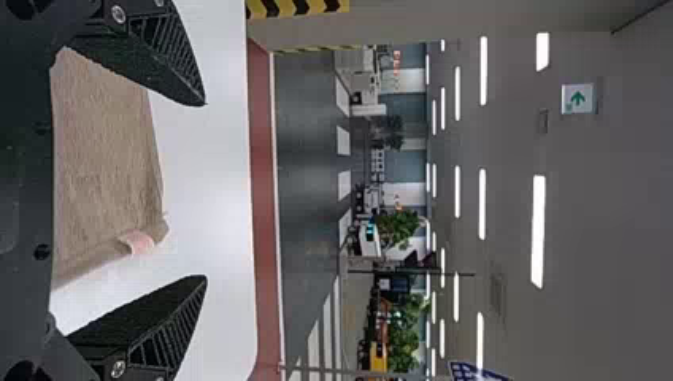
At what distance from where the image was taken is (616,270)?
2.555 meters

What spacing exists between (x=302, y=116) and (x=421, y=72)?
8319 millimetres

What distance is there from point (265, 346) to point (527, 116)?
12.862 feet

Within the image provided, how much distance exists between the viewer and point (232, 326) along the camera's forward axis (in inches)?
21.05

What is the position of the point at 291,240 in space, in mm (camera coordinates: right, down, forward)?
(-552, 564, 3784)

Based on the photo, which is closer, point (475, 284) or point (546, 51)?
point (546, 51)

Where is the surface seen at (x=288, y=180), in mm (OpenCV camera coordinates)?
(-582, -96, 3753)

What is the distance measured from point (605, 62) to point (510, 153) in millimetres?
2244

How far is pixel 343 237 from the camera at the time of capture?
735.2 centimetres

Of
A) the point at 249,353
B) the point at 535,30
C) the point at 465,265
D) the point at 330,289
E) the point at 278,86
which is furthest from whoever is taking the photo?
the point at 465,265

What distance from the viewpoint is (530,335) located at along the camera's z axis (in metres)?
4.163

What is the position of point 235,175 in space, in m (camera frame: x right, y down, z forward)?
(-0.171, -0.022, 0.555)

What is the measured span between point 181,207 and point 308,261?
4.205m

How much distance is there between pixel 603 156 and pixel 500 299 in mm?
3311

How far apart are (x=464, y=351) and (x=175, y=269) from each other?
9.025m

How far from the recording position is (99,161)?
0.889 feet

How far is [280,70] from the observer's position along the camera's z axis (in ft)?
11.586

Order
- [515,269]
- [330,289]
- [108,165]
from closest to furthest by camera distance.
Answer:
1. [108,165]
2. [515,269]
3. [330,289]

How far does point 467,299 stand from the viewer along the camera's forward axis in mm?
7616

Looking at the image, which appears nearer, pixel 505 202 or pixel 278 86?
pixel 278 86

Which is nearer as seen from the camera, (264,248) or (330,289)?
(264,248)

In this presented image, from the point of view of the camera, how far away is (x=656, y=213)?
2.167m

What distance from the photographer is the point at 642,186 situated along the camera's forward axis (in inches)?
90.14
